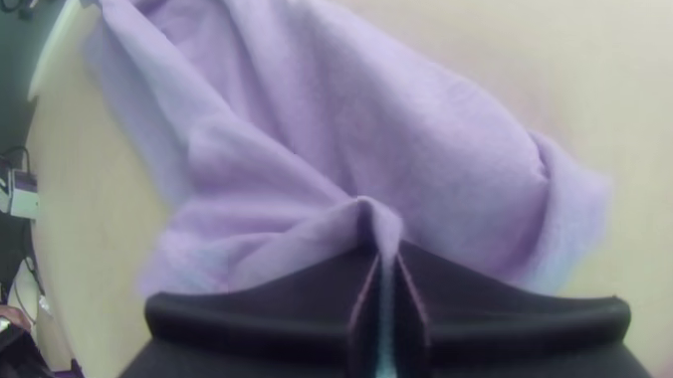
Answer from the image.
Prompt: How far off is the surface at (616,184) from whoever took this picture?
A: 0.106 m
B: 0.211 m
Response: A: 0.106 m

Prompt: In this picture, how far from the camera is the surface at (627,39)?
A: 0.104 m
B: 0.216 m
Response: A: 0.104 m

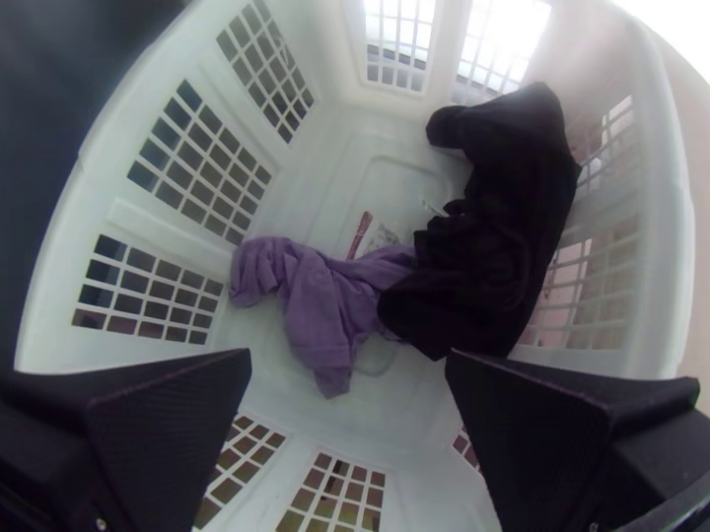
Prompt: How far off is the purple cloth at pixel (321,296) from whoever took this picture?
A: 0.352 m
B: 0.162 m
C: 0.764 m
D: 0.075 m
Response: A: 0.352 m

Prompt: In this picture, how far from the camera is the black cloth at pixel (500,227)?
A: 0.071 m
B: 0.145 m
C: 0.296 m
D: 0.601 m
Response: C: 0.296 m

